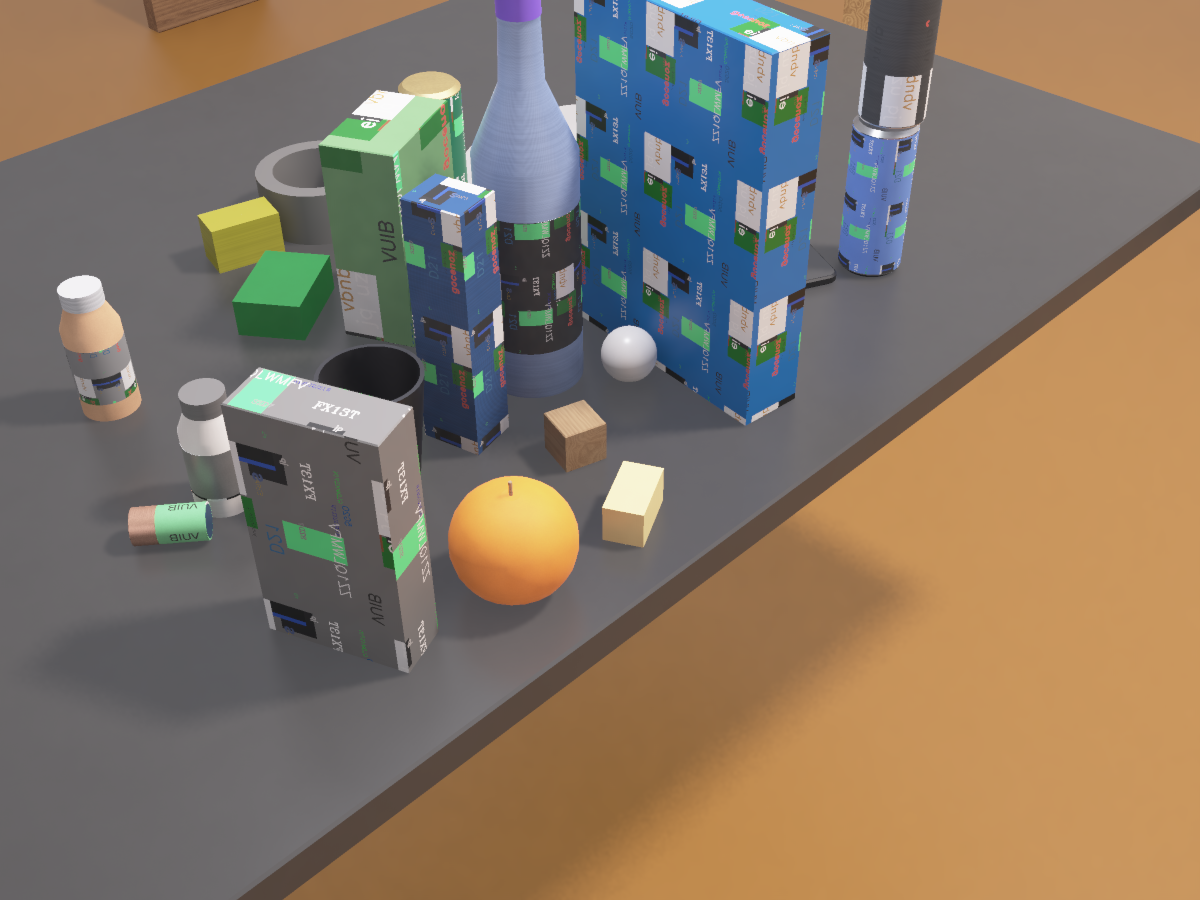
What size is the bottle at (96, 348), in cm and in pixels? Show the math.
Real size ~ 10.9 cm
Edge pixels: (76, 277), (116, 419)
Size in pixels = sqrt((116 - 76)**2 + (419 - 277)**2) = 148 px
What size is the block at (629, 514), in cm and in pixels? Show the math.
Real size ~ 5.7 cm
Edge pixels: (624, 543), (640, 464)
Size in pixels = sqrt((640 - 624)**2 + (543 - 464)**2) = 81 px
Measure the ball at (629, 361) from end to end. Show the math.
Real size ~ 4.1 cm
Edge pixels: (629, 326), (629, 381)
Size in pixels = 381 - 326 = 55 px
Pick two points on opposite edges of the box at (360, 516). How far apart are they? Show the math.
Real size ~ 10.8 cm
Edge pixels: (248, 529), (424, 509)
Size in pixels = sqrt((424 - 248)**2 + (529 - 509)**2) = 177 px
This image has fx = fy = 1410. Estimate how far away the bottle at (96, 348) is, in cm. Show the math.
Distance = focal length * real size / size in pixels = 1410 * 10.9 / 148 = 103.8 cm
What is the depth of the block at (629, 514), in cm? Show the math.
Distance = focal length * real size / size in pixels = 1410 * 5.7 / 81 = 99.2 cm
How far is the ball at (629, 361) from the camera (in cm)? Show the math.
Distance = focal length * real size / size in pixels = 1410 * 4.1 / 55 = 105.1 cm
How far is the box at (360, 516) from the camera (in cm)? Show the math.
Distance = focal length * real size / size in pixels = 1410 * 10.8 / 177 = 86.0 cm
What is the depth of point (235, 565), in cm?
92.7
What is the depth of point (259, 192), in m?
1.245
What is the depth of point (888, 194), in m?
1.143
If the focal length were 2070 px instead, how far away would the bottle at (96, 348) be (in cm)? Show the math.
Distance = focal length * real size / size in pixels = 2070 * 10.9 / 148 = 152.5 cm
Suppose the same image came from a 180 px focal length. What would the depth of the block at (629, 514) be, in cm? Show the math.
Distance = focal length * real size / size in pixels = 180 * 5.7 / 81 = 12.7 cm
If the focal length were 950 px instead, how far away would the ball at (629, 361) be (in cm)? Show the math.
Distance = focal length * real size / size in pixels = 950 * 4.1 / 55 = 70.8 cm
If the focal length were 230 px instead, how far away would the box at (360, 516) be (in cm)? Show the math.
Distance = focal length * real size / size in pixels = 230 * 10.8 / 177 = 14.0 cm
